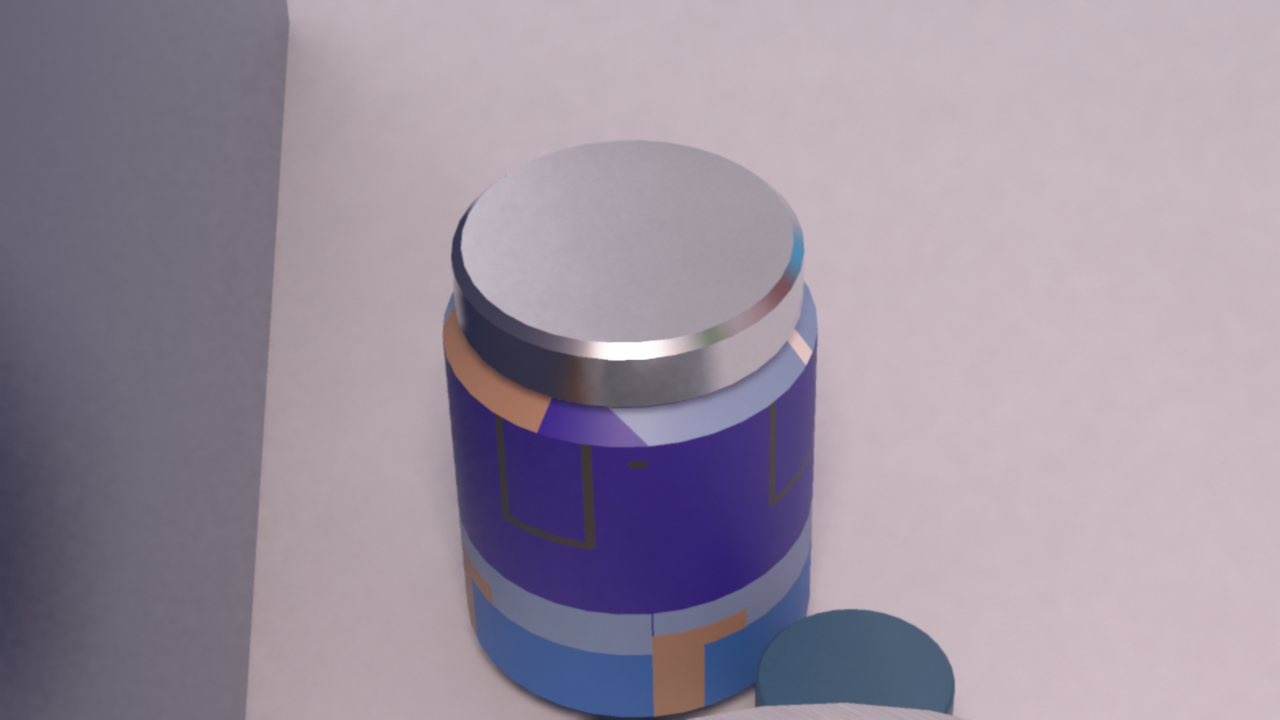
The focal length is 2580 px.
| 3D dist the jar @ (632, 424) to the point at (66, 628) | 149 mm |
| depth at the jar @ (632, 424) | 459 mm |
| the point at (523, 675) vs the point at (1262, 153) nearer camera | The point at (523, 675) |
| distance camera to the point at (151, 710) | 396 mm |
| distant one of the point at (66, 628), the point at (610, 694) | The point at (610, 694) |
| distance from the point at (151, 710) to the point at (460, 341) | 108 mm |
